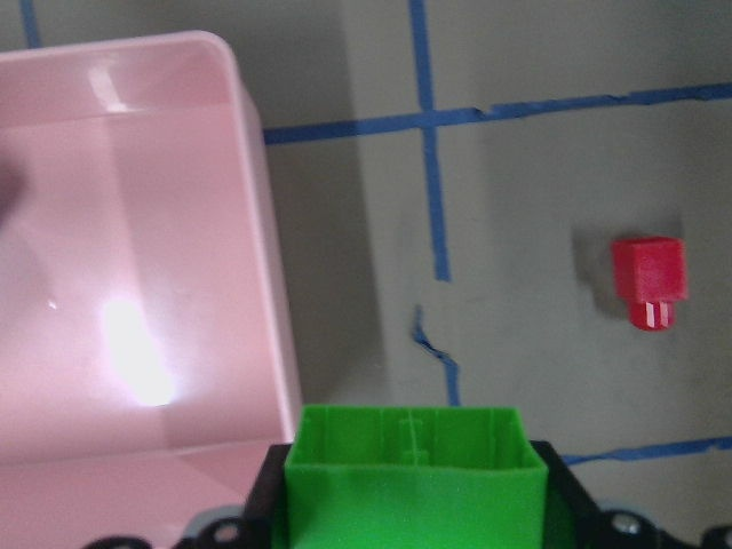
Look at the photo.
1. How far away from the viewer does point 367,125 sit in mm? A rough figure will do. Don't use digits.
three hundred forty-two millimetres
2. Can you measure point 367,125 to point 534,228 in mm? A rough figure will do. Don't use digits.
one hundred thirty millimetres
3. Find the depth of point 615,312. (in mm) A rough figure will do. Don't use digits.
three hundred sixty-one millimetres
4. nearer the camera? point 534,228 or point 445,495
point 445,495
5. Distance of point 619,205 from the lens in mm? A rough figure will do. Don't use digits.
three hundred fifty-two millimetres
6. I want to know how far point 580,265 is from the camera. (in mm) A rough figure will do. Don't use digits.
three hundred fifty-seven millimetres
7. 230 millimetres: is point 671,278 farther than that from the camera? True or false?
true
